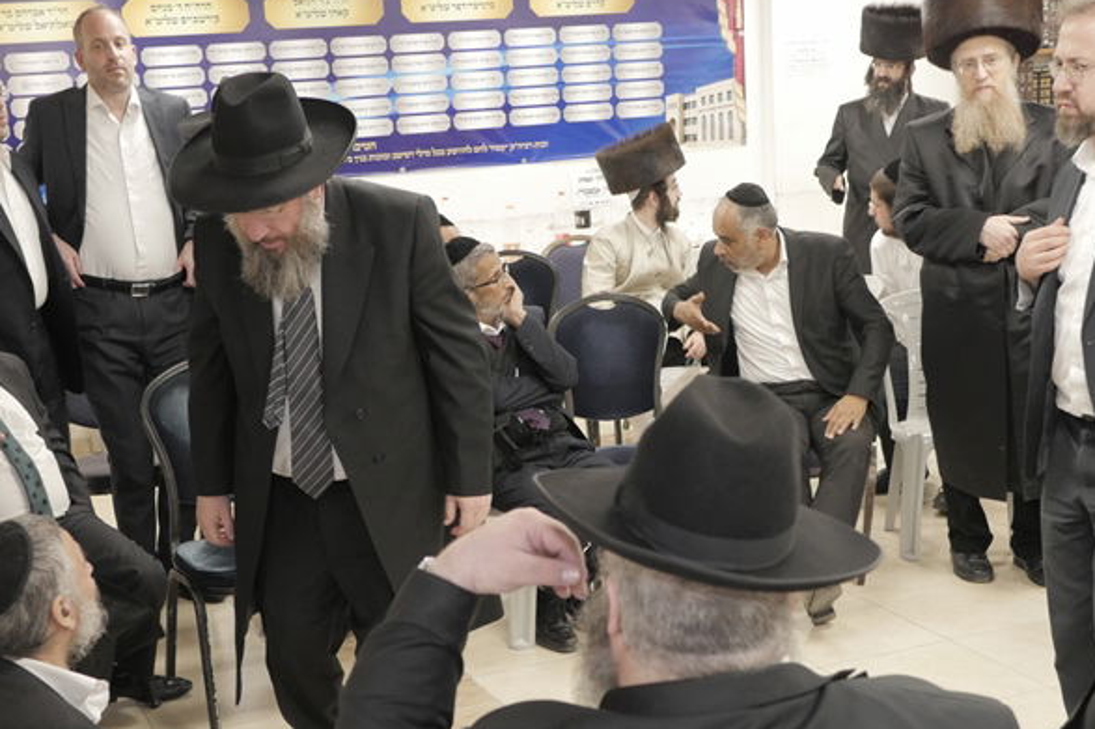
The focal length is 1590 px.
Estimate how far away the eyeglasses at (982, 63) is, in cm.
500.0
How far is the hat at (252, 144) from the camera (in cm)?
308.6
